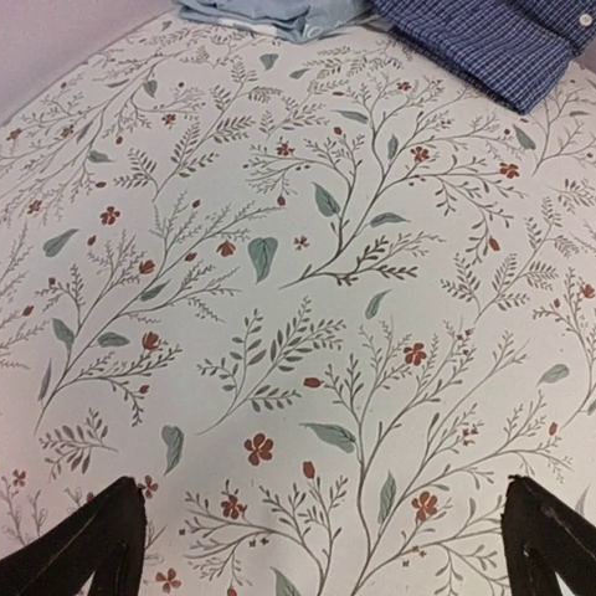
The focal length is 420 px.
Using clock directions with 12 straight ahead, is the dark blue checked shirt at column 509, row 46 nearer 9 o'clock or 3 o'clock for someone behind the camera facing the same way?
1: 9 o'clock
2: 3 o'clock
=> 2
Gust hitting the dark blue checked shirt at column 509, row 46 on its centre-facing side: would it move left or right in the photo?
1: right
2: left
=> 1
